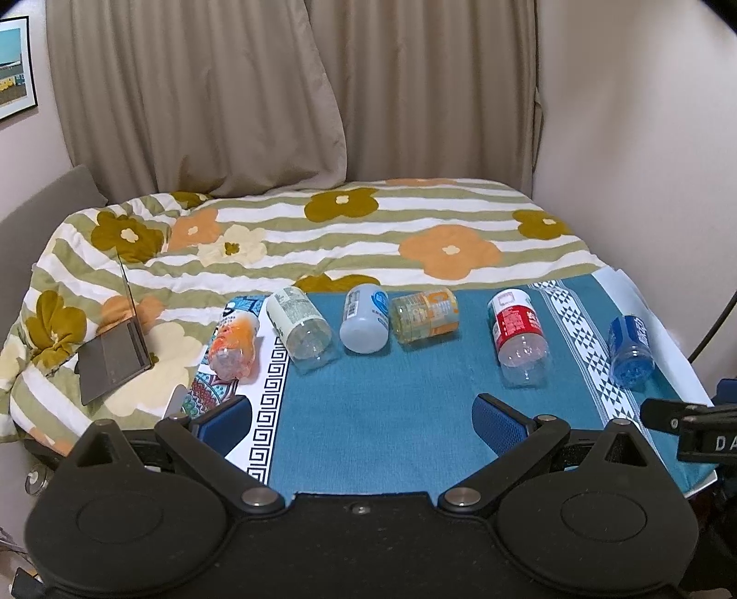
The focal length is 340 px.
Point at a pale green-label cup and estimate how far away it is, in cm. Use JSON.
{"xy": [302, 327], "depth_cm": 40.9}
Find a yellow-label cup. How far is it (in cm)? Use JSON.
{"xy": [426, 316], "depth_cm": 41.8}
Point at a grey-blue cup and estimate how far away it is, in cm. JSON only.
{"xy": [364, 318], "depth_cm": 41.1}
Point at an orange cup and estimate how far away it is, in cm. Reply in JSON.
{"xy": [233, 343], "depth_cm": 39.5}
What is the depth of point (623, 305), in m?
0.46
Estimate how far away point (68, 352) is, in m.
0.72
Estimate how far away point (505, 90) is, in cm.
118.4
